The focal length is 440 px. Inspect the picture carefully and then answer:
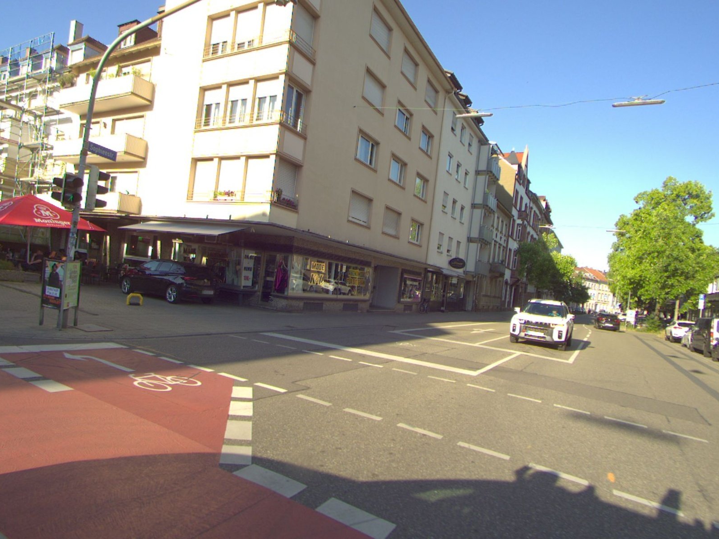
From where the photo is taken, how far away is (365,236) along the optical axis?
22016 mm

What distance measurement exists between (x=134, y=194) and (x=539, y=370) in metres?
20.5

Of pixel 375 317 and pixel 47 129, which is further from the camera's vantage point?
pixel 47 129

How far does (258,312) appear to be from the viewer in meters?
16.2

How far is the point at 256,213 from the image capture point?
51.8ft

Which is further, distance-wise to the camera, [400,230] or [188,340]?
[400,230]

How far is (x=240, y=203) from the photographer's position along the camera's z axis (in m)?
16.2

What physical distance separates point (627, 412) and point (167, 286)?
44.1 ft

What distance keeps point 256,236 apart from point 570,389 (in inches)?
504

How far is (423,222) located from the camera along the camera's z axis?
28.9 meters

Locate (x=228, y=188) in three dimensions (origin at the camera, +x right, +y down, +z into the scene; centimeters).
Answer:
(-506, -300, 1693)

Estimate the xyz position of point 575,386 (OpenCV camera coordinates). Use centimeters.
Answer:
(440, 230, 925)

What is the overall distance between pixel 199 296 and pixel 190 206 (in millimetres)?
4428

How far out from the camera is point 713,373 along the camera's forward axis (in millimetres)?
15696

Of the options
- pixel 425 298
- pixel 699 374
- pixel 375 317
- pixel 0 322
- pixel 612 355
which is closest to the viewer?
pixel 0 322

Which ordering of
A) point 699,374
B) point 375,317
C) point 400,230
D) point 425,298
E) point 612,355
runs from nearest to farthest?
point 699,374 → point 612,355 → point 375,317 → point 400,230 → point 425,298

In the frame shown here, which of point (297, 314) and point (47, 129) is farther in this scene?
point (47, 129)

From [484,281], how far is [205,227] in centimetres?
3416

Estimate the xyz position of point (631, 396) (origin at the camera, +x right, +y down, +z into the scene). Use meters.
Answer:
(5.32, 2.41, 8.91)

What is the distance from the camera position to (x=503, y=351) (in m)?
13.7

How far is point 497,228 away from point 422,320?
26832 mm

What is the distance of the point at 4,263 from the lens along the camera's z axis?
48.5ft

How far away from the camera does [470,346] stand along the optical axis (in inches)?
559
